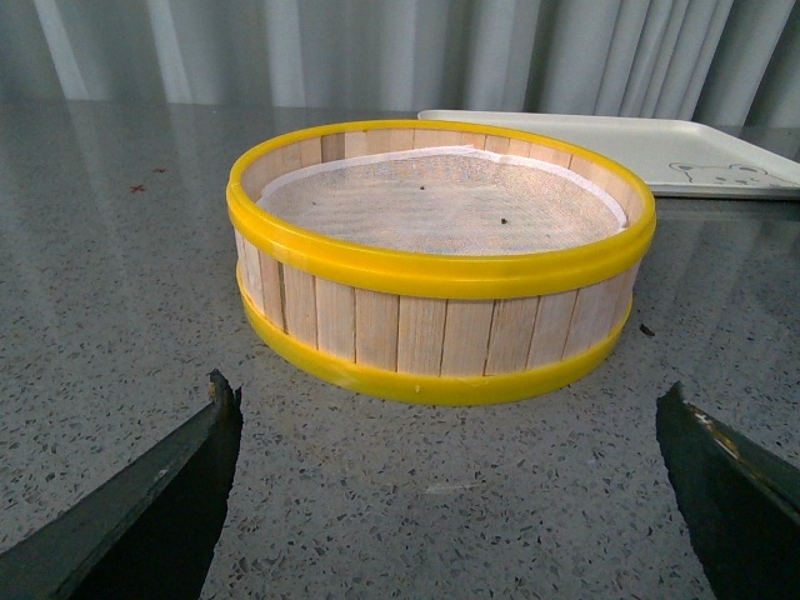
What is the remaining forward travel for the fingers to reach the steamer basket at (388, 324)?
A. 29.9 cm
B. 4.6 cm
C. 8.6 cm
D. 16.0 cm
C
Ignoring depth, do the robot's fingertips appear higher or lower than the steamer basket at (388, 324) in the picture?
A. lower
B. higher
A
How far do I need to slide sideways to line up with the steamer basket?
Left: 1.3 cm.
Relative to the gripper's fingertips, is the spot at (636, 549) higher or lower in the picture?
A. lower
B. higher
A
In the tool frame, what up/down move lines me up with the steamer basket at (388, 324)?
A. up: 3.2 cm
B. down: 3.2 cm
B
